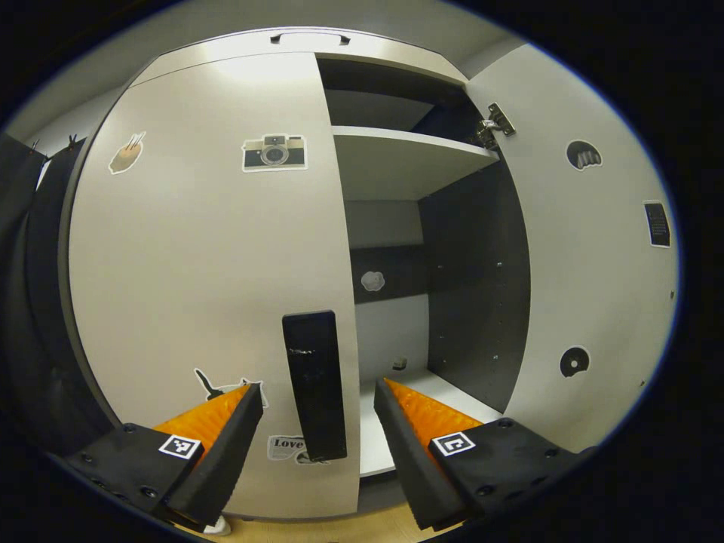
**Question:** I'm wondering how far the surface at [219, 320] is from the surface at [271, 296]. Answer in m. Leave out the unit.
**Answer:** 0.042

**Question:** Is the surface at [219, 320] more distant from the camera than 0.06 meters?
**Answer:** Yes.

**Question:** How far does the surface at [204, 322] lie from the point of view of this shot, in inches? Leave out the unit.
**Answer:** 5.4

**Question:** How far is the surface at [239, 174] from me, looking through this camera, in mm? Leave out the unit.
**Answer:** 144

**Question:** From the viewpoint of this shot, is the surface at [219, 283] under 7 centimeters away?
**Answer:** No.

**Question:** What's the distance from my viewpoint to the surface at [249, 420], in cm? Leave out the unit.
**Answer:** 10.0

